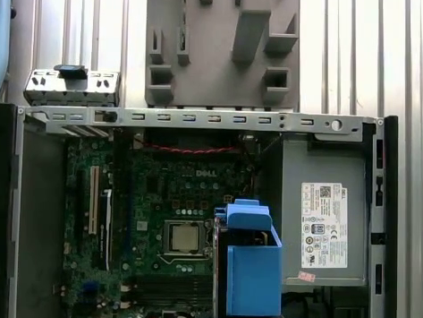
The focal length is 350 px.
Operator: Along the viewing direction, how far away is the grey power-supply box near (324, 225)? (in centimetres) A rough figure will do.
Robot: 32 centimetres
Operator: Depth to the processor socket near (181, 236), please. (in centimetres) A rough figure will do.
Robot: 45 centimetres
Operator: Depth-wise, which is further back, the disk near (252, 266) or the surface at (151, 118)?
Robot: the surface at (151, 118)
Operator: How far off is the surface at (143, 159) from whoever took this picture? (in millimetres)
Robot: 462 millimetres
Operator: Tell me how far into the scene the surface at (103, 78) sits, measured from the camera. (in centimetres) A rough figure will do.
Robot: 36 centimetres
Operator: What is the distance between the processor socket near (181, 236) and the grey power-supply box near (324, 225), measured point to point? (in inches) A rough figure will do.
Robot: 8 inches
